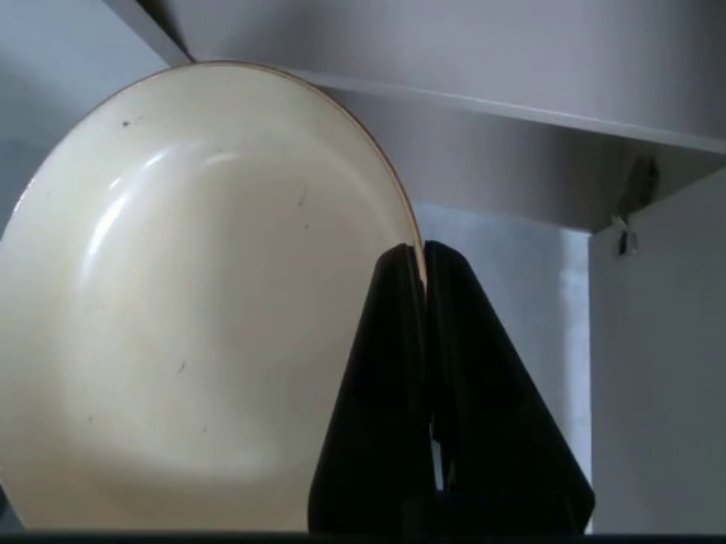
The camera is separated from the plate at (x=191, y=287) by 18 cm.
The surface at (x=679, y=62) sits 33 cm from the camera.
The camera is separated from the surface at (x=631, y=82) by 34 cm.
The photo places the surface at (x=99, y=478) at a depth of 17 cm.
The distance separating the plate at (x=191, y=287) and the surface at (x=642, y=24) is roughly 36 cm.
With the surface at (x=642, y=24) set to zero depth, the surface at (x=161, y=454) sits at -17 cm.
